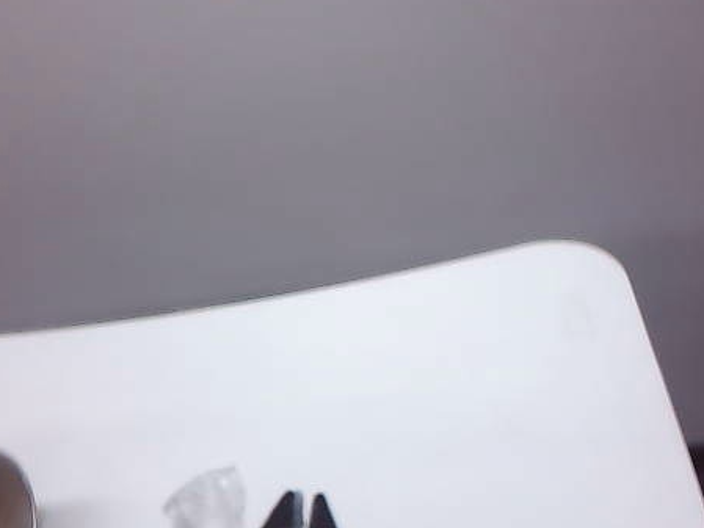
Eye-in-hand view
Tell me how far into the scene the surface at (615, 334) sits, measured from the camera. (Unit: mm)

Approx. 410 mm.

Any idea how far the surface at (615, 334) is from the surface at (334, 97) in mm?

Approx. 420 mm.

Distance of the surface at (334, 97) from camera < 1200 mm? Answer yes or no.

Yes.

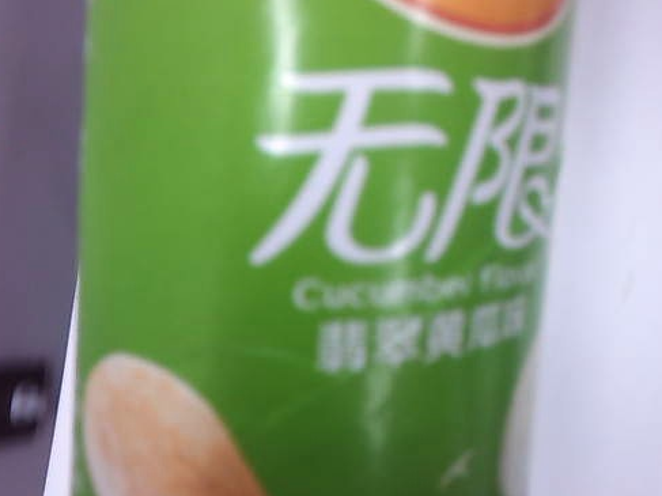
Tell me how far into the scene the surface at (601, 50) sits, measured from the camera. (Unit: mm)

Approx. 252 mm.

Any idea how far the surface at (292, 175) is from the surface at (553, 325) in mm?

Approx. 214 mm.

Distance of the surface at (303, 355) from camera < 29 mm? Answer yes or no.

No.

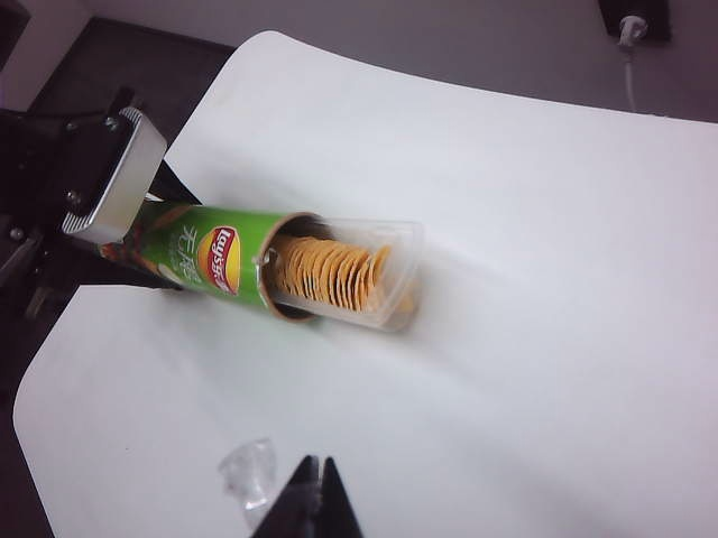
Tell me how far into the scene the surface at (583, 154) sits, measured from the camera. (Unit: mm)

Approx. 283 mm.

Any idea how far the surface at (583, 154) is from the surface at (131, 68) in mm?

Approx. 2432 mm.

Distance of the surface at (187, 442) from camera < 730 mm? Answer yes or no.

Yes.

